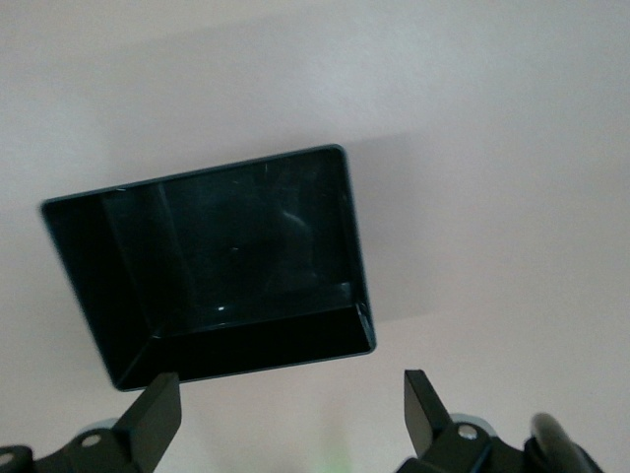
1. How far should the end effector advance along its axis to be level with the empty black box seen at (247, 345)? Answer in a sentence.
It's 321 millimeters.
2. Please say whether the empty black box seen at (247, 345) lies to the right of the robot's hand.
no
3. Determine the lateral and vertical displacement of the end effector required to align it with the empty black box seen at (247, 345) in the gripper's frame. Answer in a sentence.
Go 77 millimeters left and 118 millimeters down.
